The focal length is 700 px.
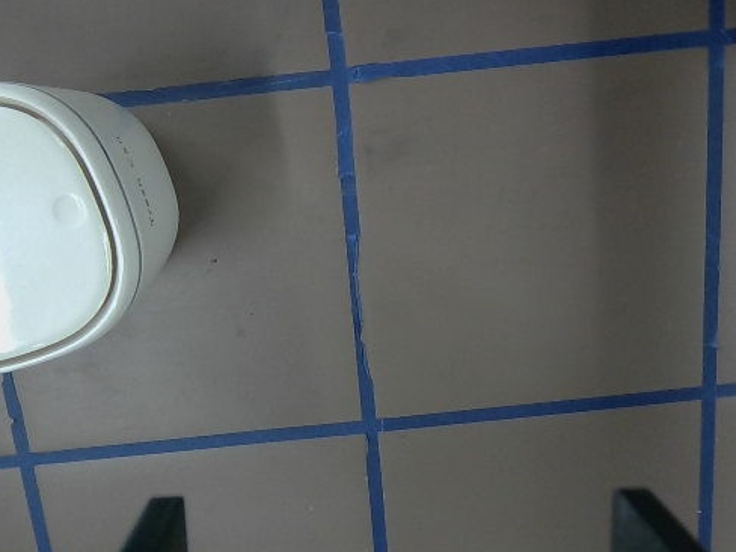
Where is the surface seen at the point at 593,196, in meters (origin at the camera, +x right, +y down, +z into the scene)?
(0.148, -0.052, 0.460)

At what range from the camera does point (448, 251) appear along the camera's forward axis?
1.528 feet

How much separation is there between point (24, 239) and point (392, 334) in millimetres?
248

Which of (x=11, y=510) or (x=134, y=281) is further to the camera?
(x=11, y=510)

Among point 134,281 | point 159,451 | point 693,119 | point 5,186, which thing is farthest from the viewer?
point 159,451

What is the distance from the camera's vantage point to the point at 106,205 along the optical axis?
12.32 inches

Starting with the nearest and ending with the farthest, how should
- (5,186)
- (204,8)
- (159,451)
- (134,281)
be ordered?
(5,186), (134,281), (204,8), (159,451)

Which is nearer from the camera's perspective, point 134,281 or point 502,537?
point 134,281

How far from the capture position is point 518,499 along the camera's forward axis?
0.517m

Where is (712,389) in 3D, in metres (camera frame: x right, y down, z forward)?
(0.243, 0.080, 0.501)

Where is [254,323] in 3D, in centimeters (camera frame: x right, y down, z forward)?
(-7.7, 3.2, 47.3)

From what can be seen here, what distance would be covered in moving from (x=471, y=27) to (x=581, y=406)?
0.270 metres

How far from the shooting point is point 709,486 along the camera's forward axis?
1.711ft

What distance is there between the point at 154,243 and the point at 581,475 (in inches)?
13.60

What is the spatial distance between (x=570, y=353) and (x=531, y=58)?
201 mm

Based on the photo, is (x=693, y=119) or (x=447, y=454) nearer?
(x=693, y=119)

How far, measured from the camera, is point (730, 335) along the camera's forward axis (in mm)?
490

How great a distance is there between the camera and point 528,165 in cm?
45.3

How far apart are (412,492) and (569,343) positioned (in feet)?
0.510

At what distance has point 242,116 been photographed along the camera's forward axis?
0.436 m

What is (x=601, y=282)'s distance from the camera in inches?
18.75

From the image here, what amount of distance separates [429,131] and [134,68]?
0.618 ft

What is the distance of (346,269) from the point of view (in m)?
0.466
